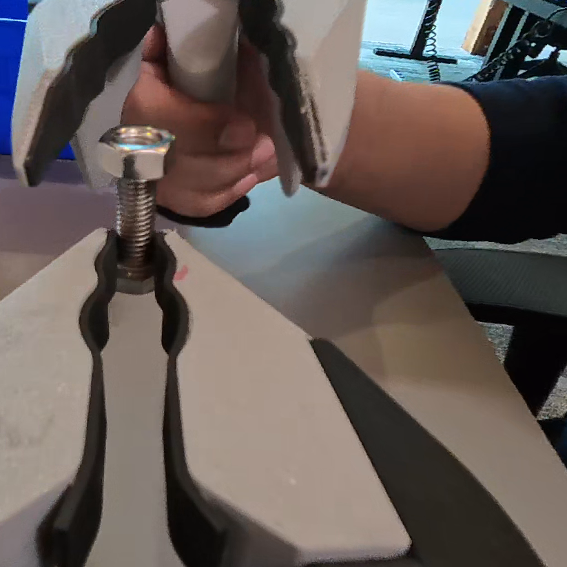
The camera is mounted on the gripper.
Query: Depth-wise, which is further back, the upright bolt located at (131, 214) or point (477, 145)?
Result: point (477, 145)
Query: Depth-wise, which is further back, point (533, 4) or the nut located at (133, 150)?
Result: point (533, 4)
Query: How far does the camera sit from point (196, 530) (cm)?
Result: ~7.2 cm
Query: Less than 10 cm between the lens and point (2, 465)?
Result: yep
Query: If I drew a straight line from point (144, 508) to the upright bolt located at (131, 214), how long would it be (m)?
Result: ~0.124 m
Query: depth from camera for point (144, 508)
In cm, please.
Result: ~20.0 cm
